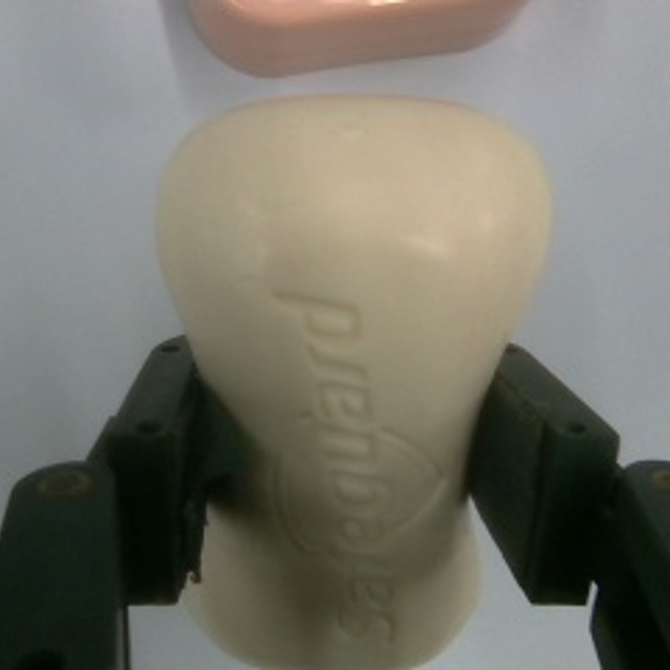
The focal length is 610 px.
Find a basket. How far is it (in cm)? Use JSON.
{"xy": [341, 34], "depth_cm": 13.6}
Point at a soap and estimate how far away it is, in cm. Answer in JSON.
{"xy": [355, 322], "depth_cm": 7.5}
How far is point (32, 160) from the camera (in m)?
0.155
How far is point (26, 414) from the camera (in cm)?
16.8
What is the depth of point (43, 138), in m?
0.154
